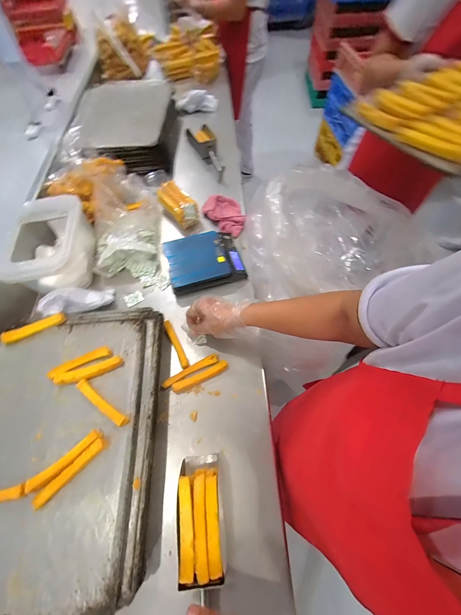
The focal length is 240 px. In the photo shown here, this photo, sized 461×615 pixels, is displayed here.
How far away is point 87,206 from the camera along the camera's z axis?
70.9 centimetres

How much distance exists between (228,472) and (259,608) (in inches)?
7.25

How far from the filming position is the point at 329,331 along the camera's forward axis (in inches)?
16.47

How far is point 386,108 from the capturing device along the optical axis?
0.498 metres

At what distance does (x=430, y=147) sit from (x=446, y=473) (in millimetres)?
495

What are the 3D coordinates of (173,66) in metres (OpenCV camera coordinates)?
(-0.271, -1.153, 1.167)

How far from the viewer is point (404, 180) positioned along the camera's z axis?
0.927 m

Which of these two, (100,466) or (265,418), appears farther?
(265,418)

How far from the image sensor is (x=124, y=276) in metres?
0.664

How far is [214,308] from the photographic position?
1.635ft

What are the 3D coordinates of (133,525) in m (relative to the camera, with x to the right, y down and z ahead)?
(-0.155, 0.347, 0.389)

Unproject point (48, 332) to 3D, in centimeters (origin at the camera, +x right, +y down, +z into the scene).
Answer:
(-40.0, 5.5, 53.5)

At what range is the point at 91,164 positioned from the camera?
659 mm

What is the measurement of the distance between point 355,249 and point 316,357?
33.1 cm

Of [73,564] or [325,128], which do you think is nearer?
[73,564]

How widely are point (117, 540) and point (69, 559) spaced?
7.4cm

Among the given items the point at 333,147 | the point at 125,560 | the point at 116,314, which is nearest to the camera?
the point at 125,560

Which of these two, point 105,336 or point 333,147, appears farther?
point 333,147

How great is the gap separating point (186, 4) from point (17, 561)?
2.012 metres

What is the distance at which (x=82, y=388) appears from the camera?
18.33 inches

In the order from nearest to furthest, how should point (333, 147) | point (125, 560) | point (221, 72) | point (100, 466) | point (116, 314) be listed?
1. point (125, 560)
2. point (100, 466)
3. point (116, 314)
4. point (221, 72)
5. point (333, 147)

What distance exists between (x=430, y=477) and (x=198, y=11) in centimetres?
190.9

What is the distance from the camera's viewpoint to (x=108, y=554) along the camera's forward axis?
36.9 centimetres
